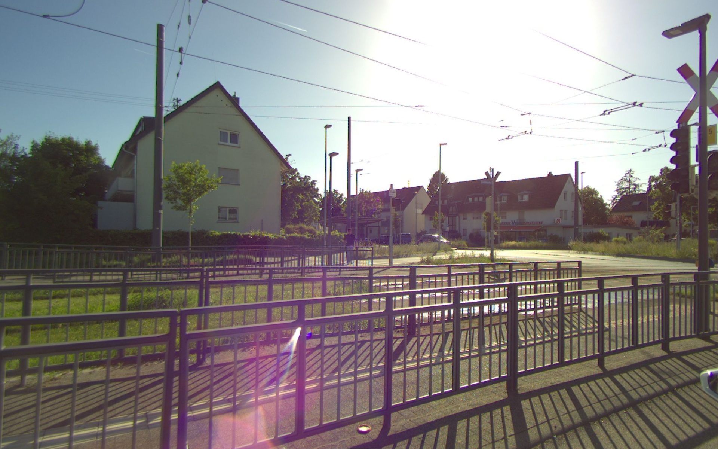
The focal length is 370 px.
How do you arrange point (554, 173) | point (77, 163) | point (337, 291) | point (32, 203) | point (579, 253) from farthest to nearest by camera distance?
1. point (554, 173)
2. point (77, 163)
3. point (579, 253)
4. point (32, 203)
5. point (337, 291)

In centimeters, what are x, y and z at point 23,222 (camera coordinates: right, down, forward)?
(-1579, -21, 1718)

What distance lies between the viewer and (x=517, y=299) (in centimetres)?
651

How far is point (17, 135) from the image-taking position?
18.2m

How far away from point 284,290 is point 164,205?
20710mm

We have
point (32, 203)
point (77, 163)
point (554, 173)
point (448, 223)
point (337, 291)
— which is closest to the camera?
point (337, 291)

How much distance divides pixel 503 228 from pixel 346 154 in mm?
43371

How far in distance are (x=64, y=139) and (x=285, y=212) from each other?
80.0ft

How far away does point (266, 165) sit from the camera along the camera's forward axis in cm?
2939

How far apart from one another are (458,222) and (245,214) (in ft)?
156

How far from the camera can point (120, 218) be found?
23.6 meters

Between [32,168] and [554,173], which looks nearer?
[32,168]

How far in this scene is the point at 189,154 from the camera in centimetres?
2588

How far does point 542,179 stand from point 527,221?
26.9 feet

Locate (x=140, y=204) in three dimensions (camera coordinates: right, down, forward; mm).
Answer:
(-14462, -1444, 24033)

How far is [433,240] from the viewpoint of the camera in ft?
115

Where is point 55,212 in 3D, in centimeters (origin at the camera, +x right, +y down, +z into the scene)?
(-1482, -69, 1780)

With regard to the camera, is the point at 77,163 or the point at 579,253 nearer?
the point at 579,253

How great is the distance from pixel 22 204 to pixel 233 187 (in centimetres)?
1249

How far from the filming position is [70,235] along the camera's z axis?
18.1 m

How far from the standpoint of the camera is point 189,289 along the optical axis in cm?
870

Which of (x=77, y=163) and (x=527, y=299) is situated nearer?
(x=527, y=299)

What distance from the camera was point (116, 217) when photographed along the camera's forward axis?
2347 centimetres
